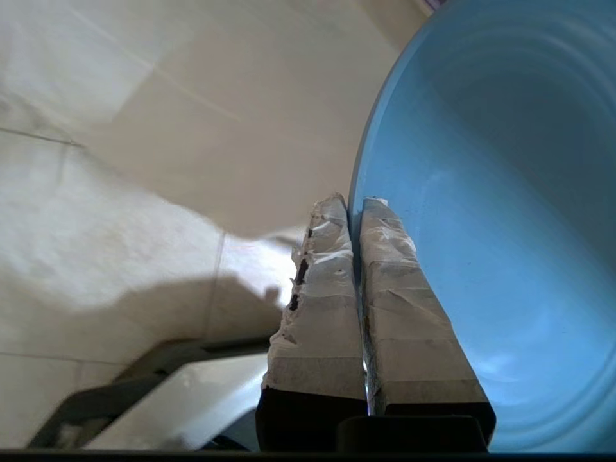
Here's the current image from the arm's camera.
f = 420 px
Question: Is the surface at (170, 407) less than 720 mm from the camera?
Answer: Yes.

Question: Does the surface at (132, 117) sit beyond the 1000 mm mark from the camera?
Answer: No.

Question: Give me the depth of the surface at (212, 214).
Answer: Close to 698 mm.

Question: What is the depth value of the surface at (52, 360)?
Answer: Roughly 656 mm from the viewpoint.

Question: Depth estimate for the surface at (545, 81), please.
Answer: It's about 180 mm away.

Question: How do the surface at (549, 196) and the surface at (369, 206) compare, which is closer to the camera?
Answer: The surface at (369, 206) sits closer.

